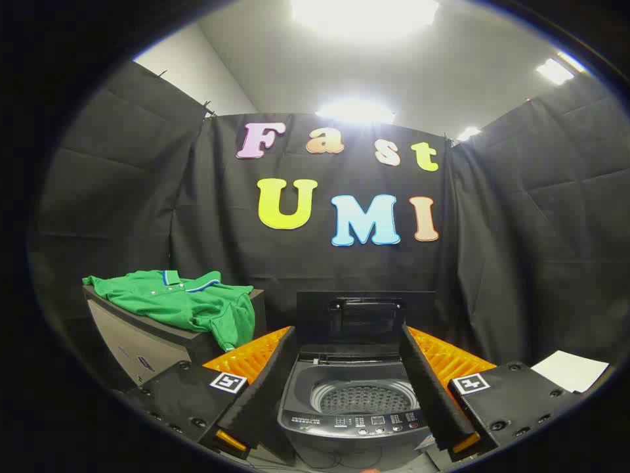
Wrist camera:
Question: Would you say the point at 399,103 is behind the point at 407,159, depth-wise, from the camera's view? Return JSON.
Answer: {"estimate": true}

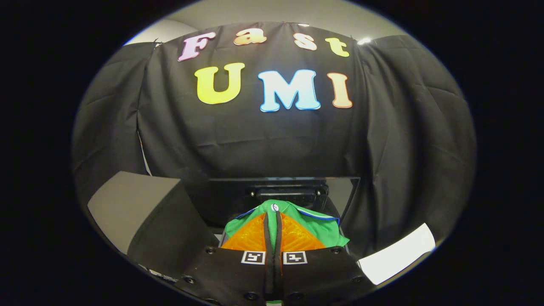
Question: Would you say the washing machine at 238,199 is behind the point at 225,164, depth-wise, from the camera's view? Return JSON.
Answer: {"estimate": false}

